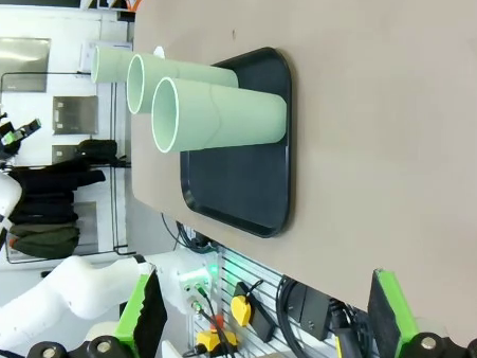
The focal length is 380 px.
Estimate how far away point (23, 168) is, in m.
3.494
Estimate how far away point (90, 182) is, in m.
3.839
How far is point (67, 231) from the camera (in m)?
3.727
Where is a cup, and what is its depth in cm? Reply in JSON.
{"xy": [197, 115], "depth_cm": 40.8}
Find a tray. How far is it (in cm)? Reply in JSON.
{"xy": [237, 186], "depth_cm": 61.1}
